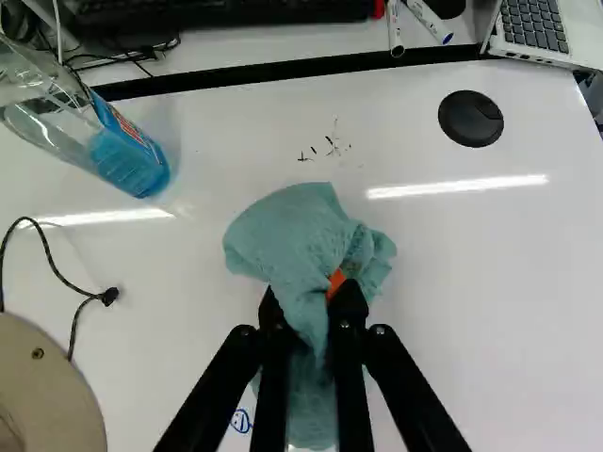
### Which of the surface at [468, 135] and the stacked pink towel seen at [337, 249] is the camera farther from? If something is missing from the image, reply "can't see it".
can't see it

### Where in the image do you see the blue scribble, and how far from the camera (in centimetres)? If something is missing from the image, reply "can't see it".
[241, 421], 22.1 centimeters

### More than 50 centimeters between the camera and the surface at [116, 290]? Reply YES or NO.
NO

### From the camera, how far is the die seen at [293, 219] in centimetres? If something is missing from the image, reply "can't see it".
can't see it

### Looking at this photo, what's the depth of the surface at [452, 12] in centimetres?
approximately 33.6 centimeters

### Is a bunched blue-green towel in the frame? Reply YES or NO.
YES

